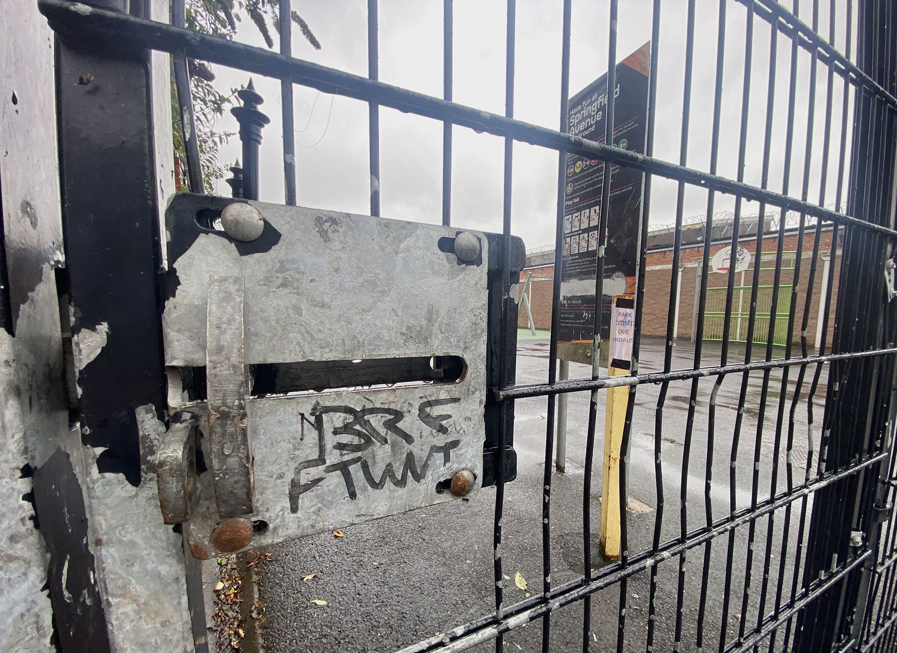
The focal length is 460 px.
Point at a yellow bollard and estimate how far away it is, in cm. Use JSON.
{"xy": [614, 435], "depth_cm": 178.2}
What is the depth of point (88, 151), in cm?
45.0
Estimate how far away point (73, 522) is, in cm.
47.4
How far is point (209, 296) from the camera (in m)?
0.47
